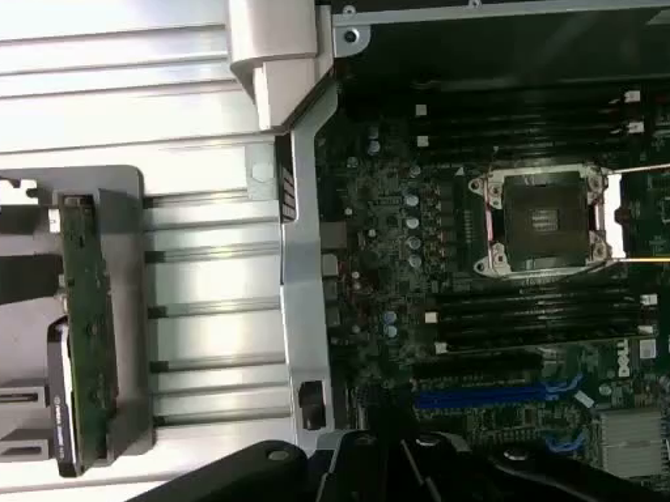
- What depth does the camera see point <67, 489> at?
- roughly 15.1 inches
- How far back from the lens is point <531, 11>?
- roughly 7.9 inches
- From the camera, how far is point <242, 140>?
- roughly 14.6 inches
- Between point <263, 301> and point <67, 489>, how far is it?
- roughly 7.9 inches
